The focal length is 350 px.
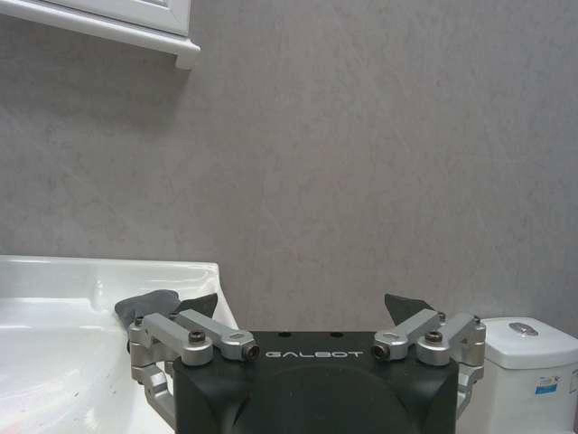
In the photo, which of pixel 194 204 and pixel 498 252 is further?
pixel 498 252

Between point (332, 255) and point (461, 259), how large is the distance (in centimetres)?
39.7

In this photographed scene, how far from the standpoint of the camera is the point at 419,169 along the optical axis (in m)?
0.86

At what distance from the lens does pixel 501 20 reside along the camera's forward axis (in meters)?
0.86

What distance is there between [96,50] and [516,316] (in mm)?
1263

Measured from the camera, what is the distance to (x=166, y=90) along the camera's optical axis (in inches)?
25.13

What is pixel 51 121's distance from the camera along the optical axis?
586 mm

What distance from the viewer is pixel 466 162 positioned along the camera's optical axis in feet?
2.96

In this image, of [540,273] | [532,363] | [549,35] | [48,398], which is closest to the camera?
[48,398]

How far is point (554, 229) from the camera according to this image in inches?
41.68

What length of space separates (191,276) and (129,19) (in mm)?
439

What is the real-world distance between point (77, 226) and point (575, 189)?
1.33m

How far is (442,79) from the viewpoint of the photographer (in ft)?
2.73

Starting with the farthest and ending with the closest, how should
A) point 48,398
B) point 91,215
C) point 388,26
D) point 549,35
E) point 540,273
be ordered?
point 540,273
point 549,35
point 388,26
point 91,215
point 48,398

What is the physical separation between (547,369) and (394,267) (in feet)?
1.49

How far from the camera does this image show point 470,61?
2.791ft

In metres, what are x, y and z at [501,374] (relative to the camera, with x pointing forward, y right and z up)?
(0.836, 0.520, -0.372)

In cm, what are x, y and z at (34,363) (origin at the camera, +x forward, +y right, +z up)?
(51.0, -36.6, -21.1)

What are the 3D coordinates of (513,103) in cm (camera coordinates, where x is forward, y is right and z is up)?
(92.0, 60.3, 30.7)

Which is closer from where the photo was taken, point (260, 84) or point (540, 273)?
point (260, 84)

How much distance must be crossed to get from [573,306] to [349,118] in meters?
1.02

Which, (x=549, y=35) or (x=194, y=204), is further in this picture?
(x=549, y=35)

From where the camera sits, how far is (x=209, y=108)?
67.0cm
